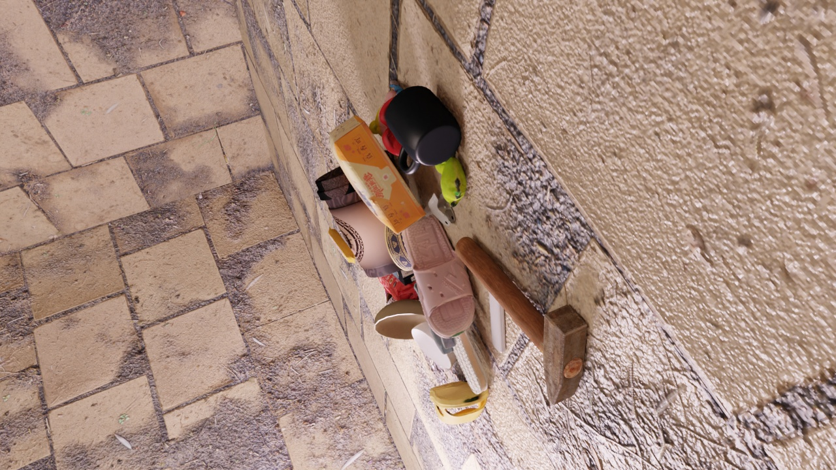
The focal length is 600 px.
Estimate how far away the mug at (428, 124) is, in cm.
88.9
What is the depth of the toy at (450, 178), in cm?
92.5
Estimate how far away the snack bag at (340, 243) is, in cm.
123.7
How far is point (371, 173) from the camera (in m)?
1.027
